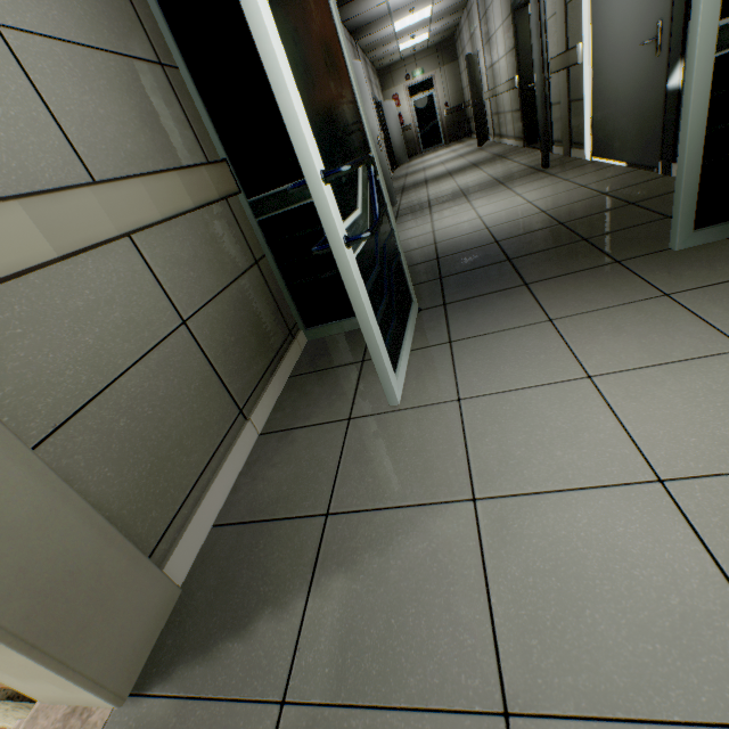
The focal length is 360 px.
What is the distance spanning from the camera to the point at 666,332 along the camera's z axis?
149cm

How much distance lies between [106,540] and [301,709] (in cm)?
67

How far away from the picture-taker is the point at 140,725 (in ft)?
2.99

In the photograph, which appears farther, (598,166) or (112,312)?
(598,166)

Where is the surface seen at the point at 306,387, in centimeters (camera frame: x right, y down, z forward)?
(-32, 13, 205)

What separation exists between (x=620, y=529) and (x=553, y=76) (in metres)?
6.43

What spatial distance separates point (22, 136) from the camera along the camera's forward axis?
3.43 feet

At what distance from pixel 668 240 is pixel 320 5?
219 cm

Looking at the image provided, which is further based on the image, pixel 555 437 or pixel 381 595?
pixel 555 437

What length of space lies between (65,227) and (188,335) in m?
0.55

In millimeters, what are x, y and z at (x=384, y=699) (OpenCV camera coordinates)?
(44, 736, 800)

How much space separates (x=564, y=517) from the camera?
1002mm

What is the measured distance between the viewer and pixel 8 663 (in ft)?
2.81

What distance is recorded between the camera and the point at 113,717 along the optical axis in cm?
95

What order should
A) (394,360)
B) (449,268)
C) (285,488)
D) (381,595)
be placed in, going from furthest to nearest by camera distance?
(449,268) > (394,360) > (285,488) > (381,595)

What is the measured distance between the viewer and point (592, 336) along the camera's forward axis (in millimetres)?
1616

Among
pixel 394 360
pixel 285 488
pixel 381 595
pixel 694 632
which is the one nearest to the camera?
pixel 694 632

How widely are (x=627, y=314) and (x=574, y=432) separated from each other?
80cm

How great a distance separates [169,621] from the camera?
3.69 feet

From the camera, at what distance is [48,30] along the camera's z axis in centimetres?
119

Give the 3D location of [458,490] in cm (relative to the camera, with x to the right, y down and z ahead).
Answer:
(30, 41, 118)

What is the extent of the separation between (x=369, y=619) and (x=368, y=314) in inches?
38.4
